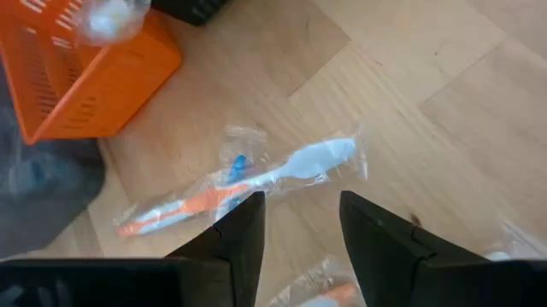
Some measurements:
Operator: How far sideways must you move the gripper to be aligned with the orange-and-blue toothbrush at 239,183?
Robot: Left: 3.1 cm.
Operator: Given the gripper's current pointing direction, how far ahead of the fingertips is the orange-and-blue toothbrush at 239,183?
Robot: 4.8 cm.
